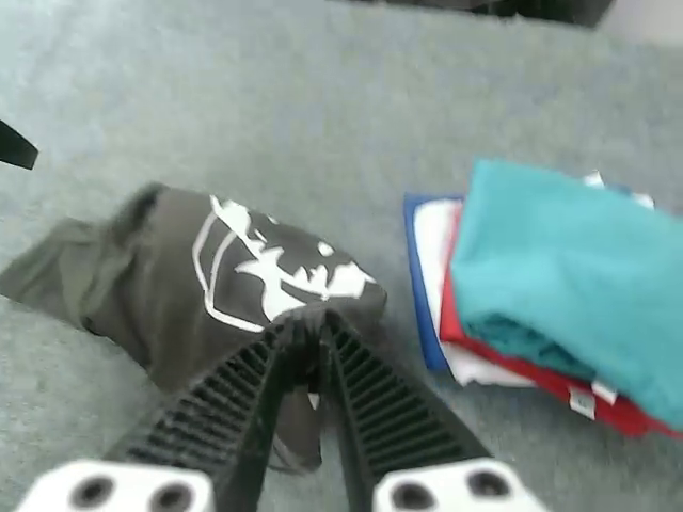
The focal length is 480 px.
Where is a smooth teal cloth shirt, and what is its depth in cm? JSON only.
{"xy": [568, 271], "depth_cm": 28.0}
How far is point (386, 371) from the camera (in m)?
0.109
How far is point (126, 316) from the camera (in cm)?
31.7
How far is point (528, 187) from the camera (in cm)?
32.3
